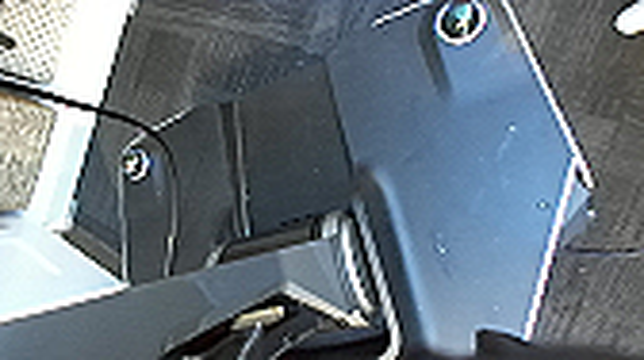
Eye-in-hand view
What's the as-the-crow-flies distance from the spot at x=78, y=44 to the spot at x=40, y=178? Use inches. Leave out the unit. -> 8.8
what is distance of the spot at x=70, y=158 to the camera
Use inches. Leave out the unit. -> 20.4
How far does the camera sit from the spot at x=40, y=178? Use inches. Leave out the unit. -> 19.9
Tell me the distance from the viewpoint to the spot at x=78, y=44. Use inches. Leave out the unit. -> 21.2
